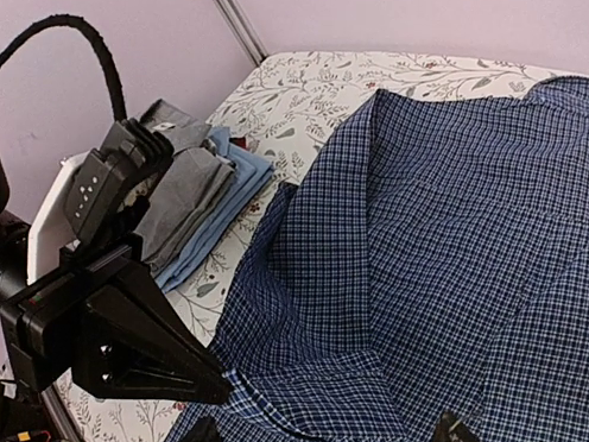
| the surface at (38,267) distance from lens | 17 centimeters |
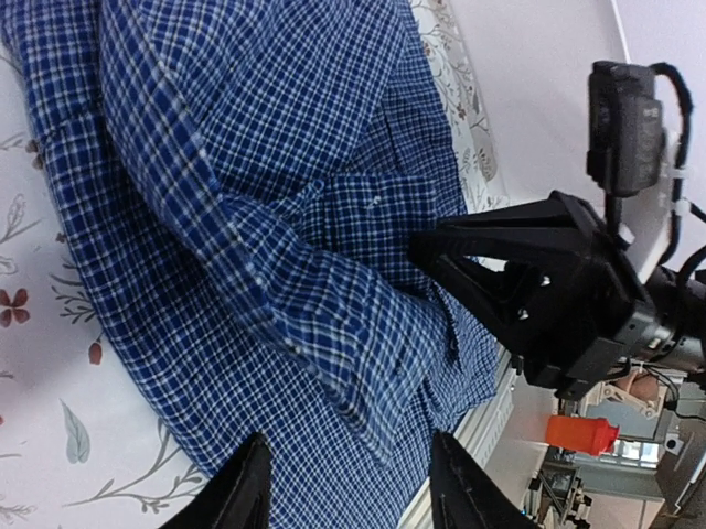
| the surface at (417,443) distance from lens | 25 centimeters |
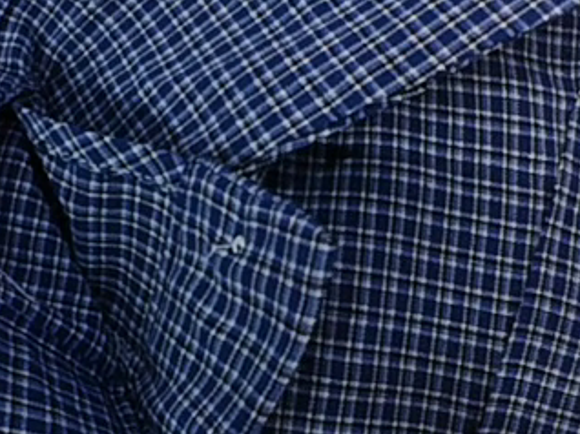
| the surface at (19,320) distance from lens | 14 centimeters |
